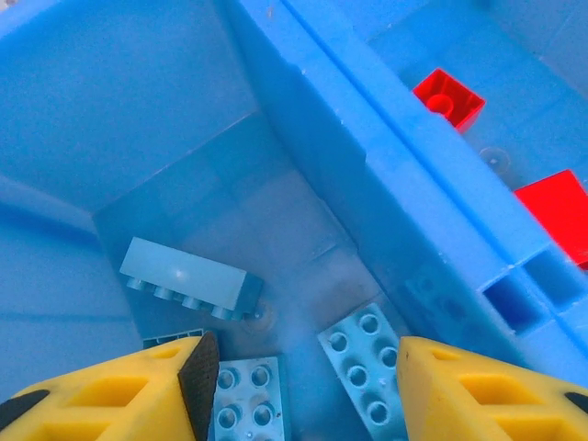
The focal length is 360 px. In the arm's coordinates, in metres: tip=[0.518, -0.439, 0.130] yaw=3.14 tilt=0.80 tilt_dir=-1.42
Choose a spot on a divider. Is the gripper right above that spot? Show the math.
Divider: at (404, 156)
Spot straight below the gripper: (330, 354)
Error right in the picture ≈ 0.028 m
Error up in the picture ≈ 0.046 m
Picture right, in the arm's axes = (cos(yaw), sin(yaw)) = (cos(3.14), sin(3.14)) = (-1.000, 0.002)
Picture up, in the arm's axes = (-sin(yaw), cos(yaw)) = (-0.002, -1.000)
Move = error right · picture right + error up · picture up = 0.028 · (-1.000, 0.002) + 0.046 · (-0.002, -1.000) = (-0.028, -0.046) m
Target = tip + move = (0.518, -0.439) + (-0.028, -0.046) = (0.490, -0.485) m
Length of the move = √((-0.028)² + (-0.046)²) = 0.054 m
Lined up (within 0.02 m)? 0.054 ≥ 0.02, so no
